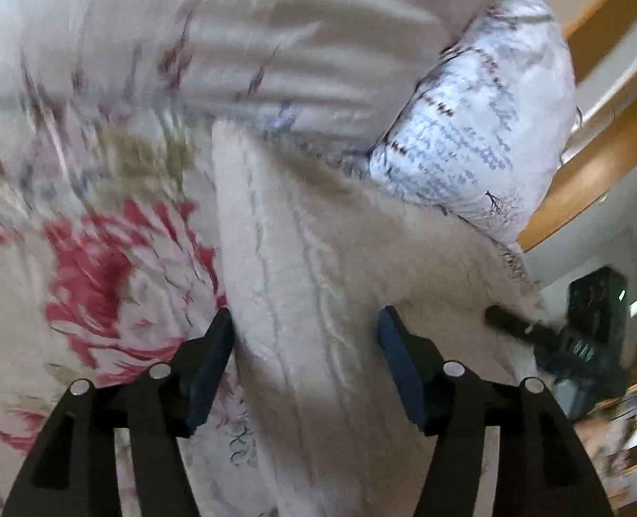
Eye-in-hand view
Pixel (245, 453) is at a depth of 10.7 cm.
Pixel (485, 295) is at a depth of 22.4 cm.
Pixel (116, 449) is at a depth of 7.8 cm.
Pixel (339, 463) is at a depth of 8.9 cm.
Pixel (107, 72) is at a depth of 11.3 cm.
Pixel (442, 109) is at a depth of 26.0 cm.
